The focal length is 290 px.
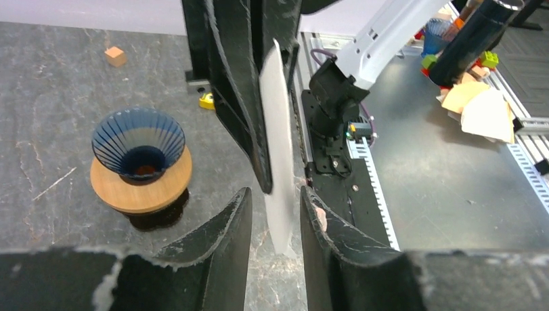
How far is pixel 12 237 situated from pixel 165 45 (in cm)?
44.1

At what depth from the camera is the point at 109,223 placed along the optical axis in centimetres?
42.0

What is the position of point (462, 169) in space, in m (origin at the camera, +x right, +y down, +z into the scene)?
(0.376, 0.027, 0.577)

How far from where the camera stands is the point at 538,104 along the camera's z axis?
210.3 centimetres

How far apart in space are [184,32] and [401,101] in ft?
1.720

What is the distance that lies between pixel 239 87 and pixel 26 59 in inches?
24.11

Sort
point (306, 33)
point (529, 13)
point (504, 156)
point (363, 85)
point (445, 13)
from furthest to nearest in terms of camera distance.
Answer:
point (529, 13)
point (445, 13)
point (306, 33)
point (504, 156)
point (363, 85)

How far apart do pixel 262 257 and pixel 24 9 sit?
27.60 inches

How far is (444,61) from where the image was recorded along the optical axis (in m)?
0.676

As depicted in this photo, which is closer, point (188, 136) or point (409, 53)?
point (188, 136)

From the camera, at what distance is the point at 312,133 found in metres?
0.554

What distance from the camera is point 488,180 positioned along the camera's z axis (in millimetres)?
572

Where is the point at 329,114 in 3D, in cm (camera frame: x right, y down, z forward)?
(9.0, -6.7, 47.8)

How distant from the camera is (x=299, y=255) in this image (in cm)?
43.7

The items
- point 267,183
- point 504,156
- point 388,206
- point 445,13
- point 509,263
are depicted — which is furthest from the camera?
point 445,13

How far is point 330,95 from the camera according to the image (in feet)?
1.490

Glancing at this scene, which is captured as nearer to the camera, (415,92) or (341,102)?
(341,102)

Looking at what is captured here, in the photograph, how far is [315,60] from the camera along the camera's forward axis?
675 mm

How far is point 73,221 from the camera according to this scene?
1.354ft

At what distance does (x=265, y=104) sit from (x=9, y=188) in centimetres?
46.3

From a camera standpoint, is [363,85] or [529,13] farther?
[529,13]

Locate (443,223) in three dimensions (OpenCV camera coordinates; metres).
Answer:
(0.294, 0.119, 0.503)

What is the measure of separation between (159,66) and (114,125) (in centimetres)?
30.4
